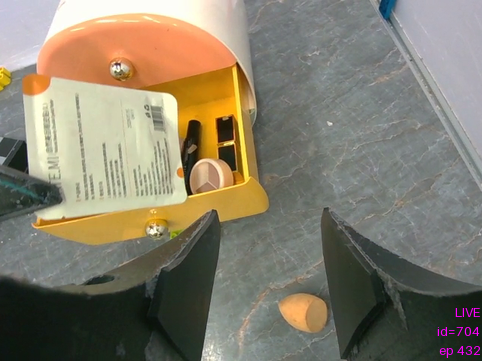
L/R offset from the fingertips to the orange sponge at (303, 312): 35 mm to the right
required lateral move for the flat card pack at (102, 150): left
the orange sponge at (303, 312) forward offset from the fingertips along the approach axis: 30 mm
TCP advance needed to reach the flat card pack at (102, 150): 88 mm
